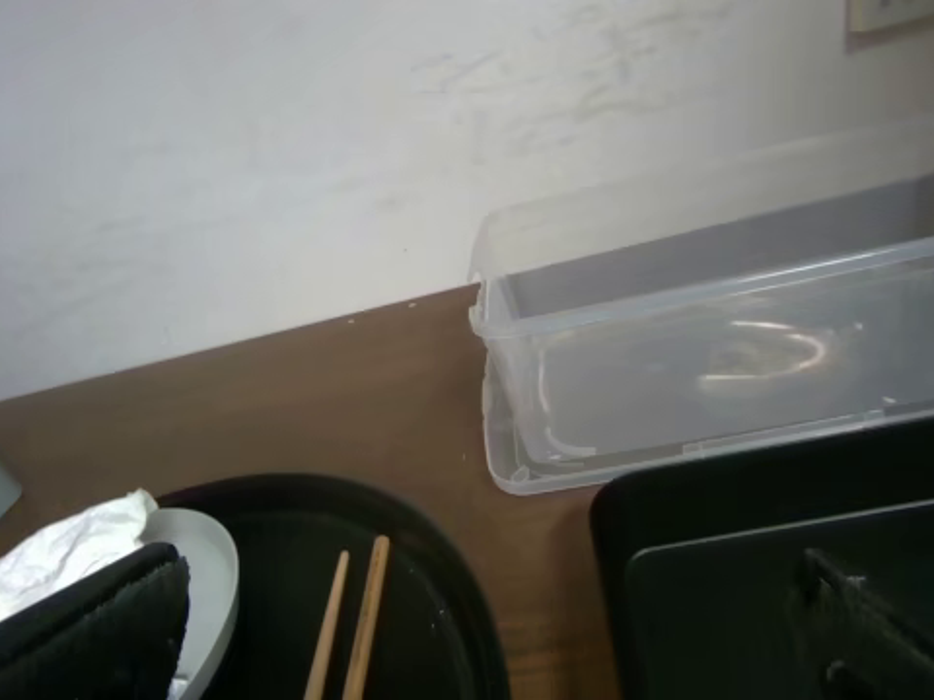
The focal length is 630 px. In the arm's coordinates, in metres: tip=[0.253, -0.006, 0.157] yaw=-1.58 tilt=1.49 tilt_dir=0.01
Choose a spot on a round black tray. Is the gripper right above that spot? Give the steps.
Round black tray: at (296, 516)
Going straight down, the gripper lands: below the image
Error right in the image ≈ -0.158 m
Error up in the image ≈ 0.215 m
Image right, in the arm's axes = (cos(yaw), sin(yaw)) = (cos(-1.58), sin(-1.58)) = (-0.009, -1.000)
Image up, in the arm's axes = (-sin(yaw), cos(yaw)) = (1.000, -0.009)
Move = error right × image right + error up × image up = -0.158 × (-0.009, -1.000) + 0.215 × (1.000, -0.009) = (0.216, 0.156) m
Goal = tip + move = (0.253, -0.006) + (0.216, 0.156) = (0.469, 0.150) m
Length of the move = √(0.216² + 0.156²) = 0.266 m
Lined up (within 0.02 m)? 0.266 ≥ 0.02, so no
